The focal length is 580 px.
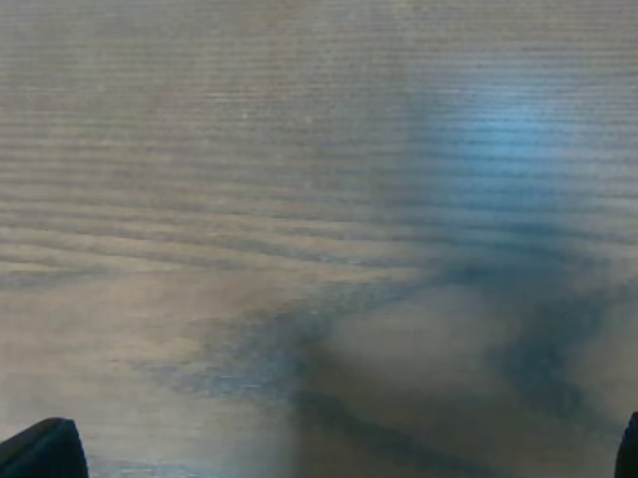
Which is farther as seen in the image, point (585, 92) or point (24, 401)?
point (585, 92)

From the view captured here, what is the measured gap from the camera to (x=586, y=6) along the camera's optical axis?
246 mm

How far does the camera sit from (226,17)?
10.53 inches

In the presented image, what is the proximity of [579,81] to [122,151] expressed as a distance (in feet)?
0.62

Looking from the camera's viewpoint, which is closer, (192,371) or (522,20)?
(192,371)

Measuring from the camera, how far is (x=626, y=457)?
82 mm

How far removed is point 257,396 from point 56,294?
3.42 inches

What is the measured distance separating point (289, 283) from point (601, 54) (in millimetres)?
159

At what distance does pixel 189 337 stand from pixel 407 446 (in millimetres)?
83

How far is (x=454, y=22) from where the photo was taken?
9.87 inches

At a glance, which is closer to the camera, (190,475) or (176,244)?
(190,475)

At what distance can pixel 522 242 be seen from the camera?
8.07 inches

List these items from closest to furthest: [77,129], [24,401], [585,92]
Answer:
[24,401] < [585,92] < [77,129]

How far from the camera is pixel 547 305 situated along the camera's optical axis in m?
0.20

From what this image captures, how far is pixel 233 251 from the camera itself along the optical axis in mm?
218

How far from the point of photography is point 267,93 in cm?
24.6

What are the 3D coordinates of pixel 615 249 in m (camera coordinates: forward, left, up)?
(0.200, -0.104, -0.004)

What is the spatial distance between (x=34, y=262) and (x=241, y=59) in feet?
0.39

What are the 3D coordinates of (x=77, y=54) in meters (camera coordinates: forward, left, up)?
(0.269, 0.110, 0.084)

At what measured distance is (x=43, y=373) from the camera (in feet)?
0.68

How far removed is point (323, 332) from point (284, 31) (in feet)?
0.46

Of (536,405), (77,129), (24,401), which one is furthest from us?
(77,129)

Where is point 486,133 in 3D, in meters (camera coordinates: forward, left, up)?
(0.225, -0.066, 0.041)
